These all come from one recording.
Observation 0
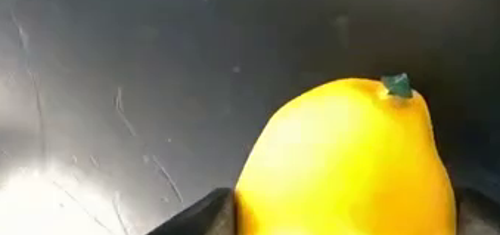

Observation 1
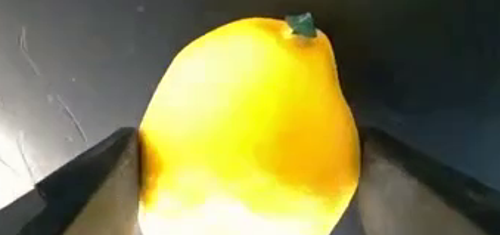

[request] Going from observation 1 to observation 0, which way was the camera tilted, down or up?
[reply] up
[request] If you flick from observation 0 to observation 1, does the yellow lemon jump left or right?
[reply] left
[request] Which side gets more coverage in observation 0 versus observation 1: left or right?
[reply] left
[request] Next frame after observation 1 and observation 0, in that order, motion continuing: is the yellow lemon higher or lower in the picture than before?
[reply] lower
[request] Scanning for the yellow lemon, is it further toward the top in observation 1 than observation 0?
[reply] yes
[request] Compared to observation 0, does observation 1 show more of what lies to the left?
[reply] no
